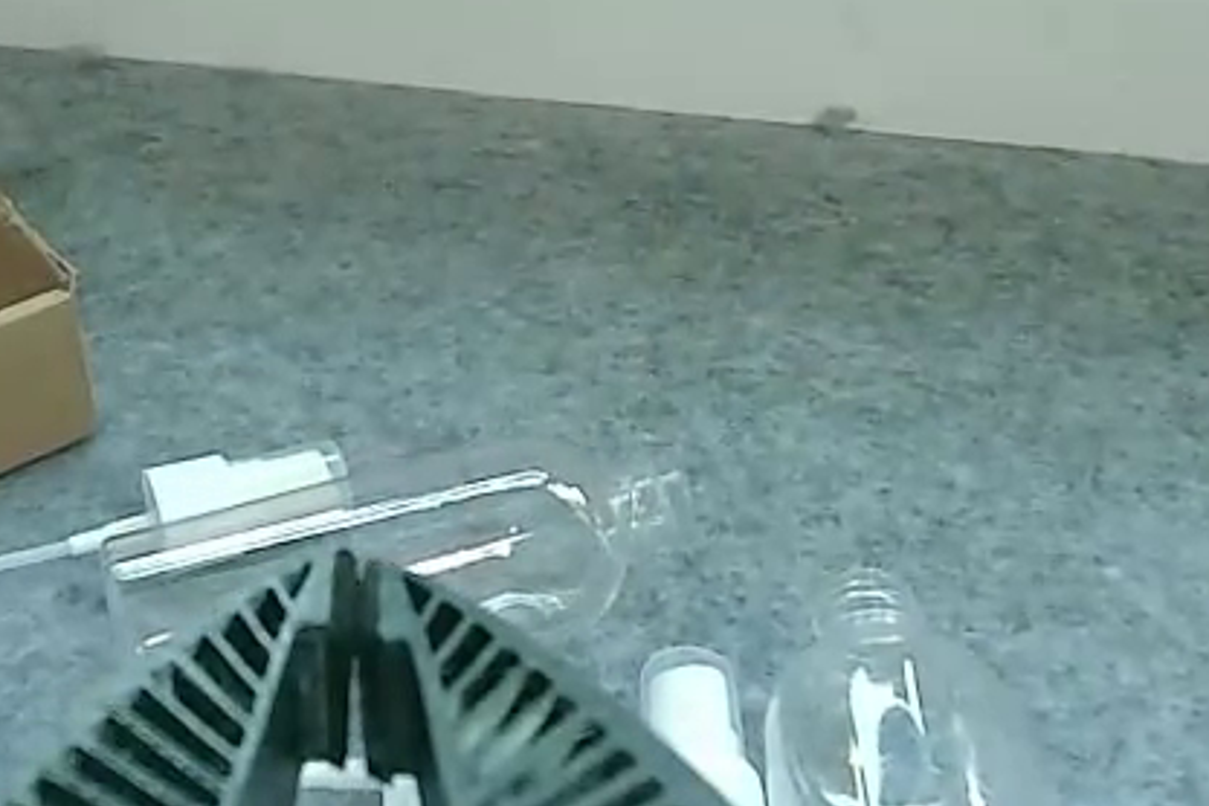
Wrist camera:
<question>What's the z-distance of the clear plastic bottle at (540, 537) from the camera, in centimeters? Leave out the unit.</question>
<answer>28.4</answer>
